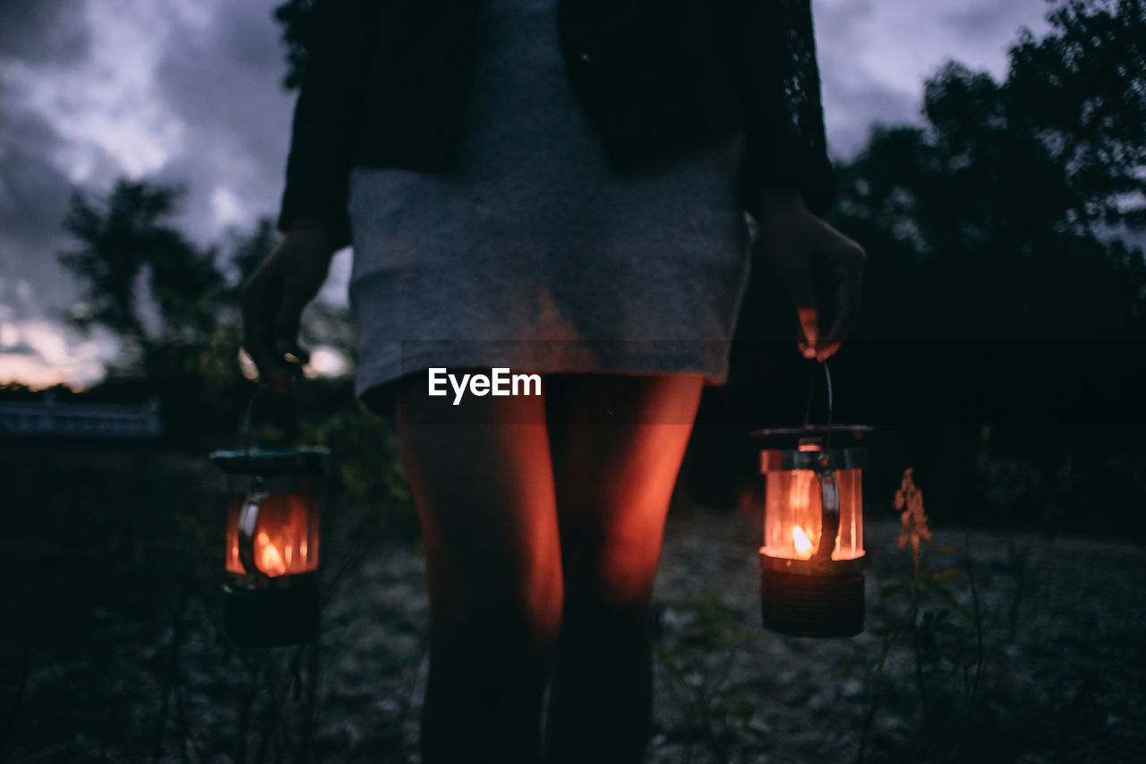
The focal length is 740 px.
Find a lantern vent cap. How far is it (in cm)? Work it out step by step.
Position in the image: (269, 460)
Opposite edges: (211, 460), (329, 454)
Size in the image = √((329 − 211)² + (460 − 454)²) = 118 px
True size ≈ 10.1 cm
Depth = focal length × true size / size in the image = 740 × 10.1 / 118 = 63.3 cm
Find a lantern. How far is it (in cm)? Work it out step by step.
Position in the image: (813, 530)
Opposite edges: (813, 427), (813, 636)
Size in the image = 636 − 427 = 209 px
True size ≈ 16.1 cm
Depth = focal length × true size / size in the image = 740 × 16.1 / 209 = 57.0 cm
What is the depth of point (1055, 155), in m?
0.74
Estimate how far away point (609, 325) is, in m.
0.52
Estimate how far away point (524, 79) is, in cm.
52.9
